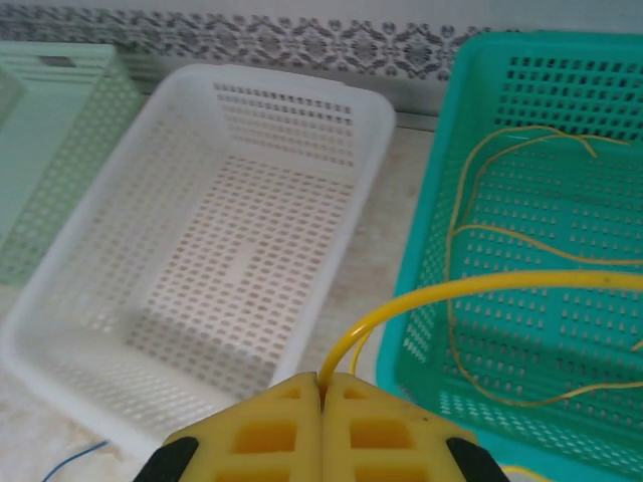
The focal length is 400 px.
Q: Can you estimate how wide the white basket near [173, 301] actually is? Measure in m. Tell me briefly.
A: It measures about 0.35 m.
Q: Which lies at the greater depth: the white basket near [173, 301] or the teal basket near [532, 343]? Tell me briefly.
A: The more distant is the white basket.
